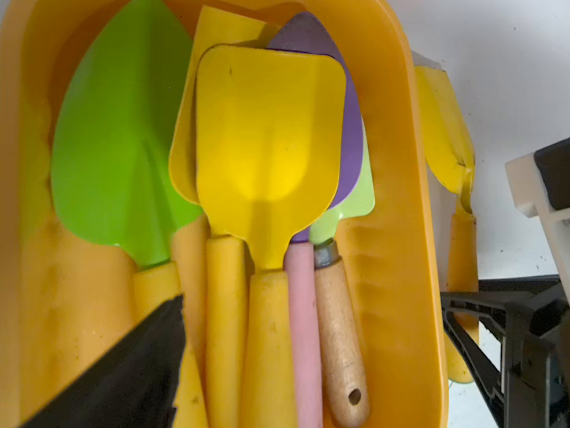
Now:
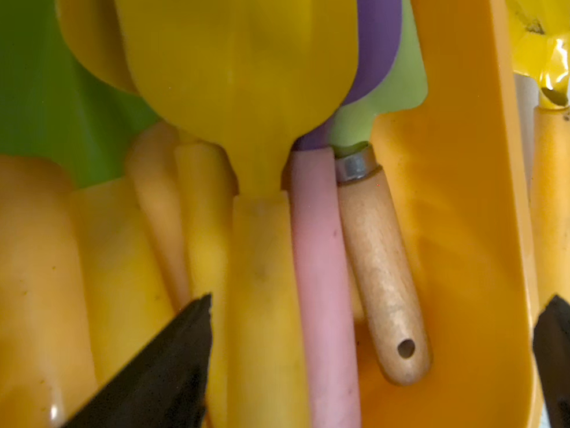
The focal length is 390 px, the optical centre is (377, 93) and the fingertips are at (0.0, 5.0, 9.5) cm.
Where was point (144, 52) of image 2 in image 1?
[206, 176]
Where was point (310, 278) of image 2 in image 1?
[297, 336]
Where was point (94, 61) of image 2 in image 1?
[180, 181]
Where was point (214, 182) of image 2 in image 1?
[238, 265]
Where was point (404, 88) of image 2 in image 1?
[359, 201]
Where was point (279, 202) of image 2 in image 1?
[283, 278]
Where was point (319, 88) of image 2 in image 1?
[311, 200]
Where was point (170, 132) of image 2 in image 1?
[205, 230]
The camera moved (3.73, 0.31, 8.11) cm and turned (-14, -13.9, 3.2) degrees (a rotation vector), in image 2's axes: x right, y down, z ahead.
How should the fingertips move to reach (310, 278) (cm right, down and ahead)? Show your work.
In image 1: (297, 336)
Lens distortion: small
With the camera's turn undone = (297, 336) rotated by (14, 13.9, -3.2) degrees = (406, 217)
Parallax in x = 406 - 310 = 96 px
Pixels from centre = 406 - 377 = 29 px
Depth = (focal length × move right - pixels from centre × move ahead) / parallax = (390 × 3.73 - 29 × 8.11) / 96 = (1454.7 - 235.19) / 96 = 1219.51 / 96 = 12.7 cm
Right of the camera ≈ -2.2 cm
Down from the camera ≈ 5.6 cm
Offset = (right, down, depth) - fingertips = (-2.2, 5.6, 12.7) - (0.0, 5.0, 9.5) = (-2.2, 0.6, 3.2) cm
Between the fingers? no
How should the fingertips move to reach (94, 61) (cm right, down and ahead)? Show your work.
In image 1: (180, 181)
Lens distortion: small
With the camera's turn undone = (180, 181) rotated by (14, 13.9, -3.2) degrees = (293, 88)
Parallax in x = 293 - 94 = 199 px
Pixels from centre = 293 - 377 = -84 px
Depth = (focal length × move right - pixels from centre × move ahead) / parallax = (390 × 3.73 - (-84) × 8.11) / 199 = (1454.7 - (-681.24)) / 199 = 2135.94 / 199 = 10.7 cm
Right of the camera = (x - centre x) × depth / focal length = (94 - 377) × 10.7 / 390 = -7.8 cm
Down from the camera = (y - centre y) × depth / focal length = (61 - 93) × 10.7 / 390 = -0.9 cm
Offset = (right, down, depth) - fingertips = (-7.8, -0.9, 10.7) - (0.0, 5.0, 9.5) = (-7.8, -5.9, 1.2) cm
Between the fingers? no
